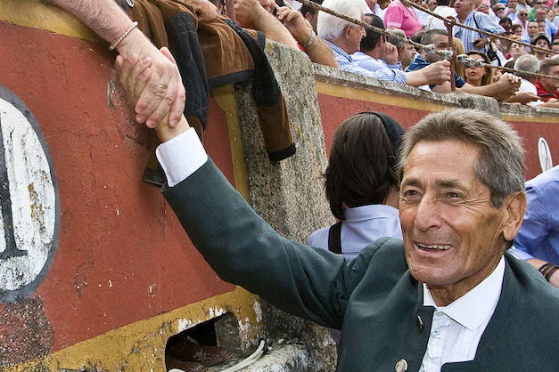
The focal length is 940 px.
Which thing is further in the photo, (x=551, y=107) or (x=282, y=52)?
(x=551, y=107)

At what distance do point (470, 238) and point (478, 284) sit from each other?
0.13 meters

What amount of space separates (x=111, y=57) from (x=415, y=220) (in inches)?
44.4

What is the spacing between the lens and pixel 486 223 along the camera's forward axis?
2.30 meters

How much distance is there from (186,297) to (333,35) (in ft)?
12.4

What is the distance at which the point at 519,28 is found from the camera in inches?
617

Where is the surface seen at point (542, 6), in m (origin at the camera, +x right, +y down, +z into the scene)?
(5.20, -3.58, 19.15)

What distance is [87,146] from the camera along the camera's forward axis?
2.69 meters

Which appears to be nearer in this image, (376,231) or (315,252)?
(315,252)

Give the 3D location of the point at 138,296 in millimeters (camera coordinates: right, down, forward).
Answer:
(-425, 334, 2858)

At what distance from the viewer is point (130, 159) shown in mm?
2931

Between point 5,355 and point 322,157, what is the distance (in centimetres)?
234

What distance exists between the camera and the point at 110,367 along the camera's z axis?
2.65 meters

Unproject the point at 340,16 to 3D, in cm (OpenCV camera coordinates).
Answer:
(32, -90, 501)

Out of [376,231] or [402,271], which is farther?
[376,231]

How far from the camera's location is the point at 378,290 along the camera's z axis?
2.53 metres

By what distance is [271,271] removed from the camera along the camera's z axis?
249 cm

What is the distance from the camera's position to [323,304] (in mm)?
2615

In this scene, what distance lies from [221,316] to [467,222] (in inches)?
57.1

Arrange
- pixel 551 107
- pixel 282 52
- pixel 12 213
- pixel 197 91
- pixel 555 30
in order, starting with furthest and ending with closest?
pixel 555 30 > pixel 551 107 > pixel 282 52 > pixel 197 91 > pixel 12 213

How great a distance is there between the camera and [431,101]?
24.0 ft

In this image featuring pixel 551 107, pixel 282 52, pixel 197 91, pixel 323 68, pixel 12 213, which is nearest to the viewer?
pixel 12 213

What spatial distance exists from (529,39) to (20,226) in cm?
1307
